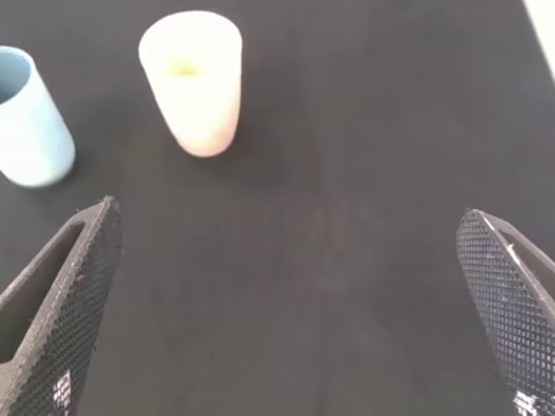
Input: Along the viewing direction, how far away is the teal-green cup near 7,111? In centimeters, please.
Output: 33.7 cm
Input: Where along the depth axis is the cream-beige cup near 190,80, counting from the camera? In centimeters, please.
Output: 33.9 cm
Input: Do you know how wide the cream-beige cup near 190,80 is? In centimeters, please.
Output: 7.1 cm
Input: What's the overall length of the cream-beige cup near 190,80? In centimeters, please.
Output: 11.6 cm
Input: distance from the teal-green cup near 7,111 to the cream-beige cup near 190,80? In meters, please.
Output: 0.136 m
